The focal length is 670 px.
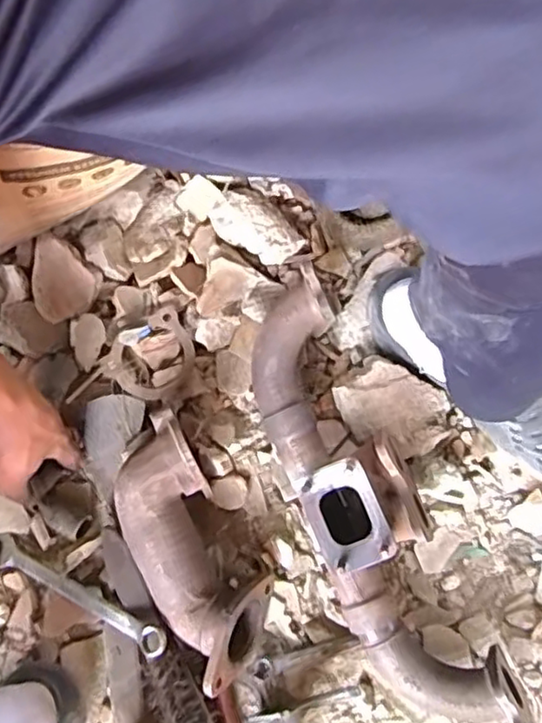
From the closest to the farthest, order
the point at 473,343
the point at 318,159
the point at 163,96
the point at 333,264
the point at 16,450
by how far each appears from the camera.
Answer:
the point at 318,159 < the point at 163,96 < the point at 473,343 < the point at 16,450 < the point at 333,264

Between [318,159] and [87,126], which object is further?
[87,126]

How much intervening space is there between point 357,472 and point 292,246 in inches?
9.67

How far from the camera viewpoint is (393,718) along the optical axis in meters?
0.649

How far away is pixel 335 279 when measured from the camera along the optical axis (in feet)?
2.322

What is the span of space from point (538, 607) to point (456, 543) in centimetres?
9.6

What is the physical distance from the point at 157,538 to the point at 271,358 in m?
0.195

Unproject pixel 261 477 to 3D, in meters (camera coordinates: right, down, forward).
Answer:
(-0.009, 0.117, 0.679)

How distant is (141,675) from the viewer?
62.7cm

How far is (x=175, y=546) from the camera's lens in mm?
615

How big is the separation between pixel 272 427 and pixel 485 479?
0.738 ft

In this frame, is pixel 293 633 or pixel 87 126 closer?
pixel 87 126

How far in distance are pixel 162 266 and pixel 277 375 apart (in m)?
0.170

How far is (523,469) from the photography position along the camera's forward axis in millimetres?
683

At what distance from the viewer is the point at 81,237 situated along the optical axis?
27.22 inches

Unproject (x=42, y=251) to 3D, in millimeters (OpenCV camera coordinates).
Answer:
(-232, -112, 676)

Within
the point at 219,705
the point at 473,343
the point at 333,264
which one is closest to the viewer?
the point at 473,343

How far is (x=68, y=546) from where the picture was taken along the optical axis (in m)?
0.656

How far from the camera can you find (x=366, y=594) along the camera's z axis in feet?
2.018

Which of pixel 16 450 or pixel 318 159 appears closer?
pixel 318 159

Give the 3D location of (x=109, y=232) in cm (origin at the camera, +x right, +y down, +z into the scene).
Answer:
(-16.6, -13.3, 68.6)

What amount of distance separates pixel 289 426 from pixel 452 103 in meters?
0.444

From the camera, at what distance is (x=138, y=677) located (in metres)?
0.626
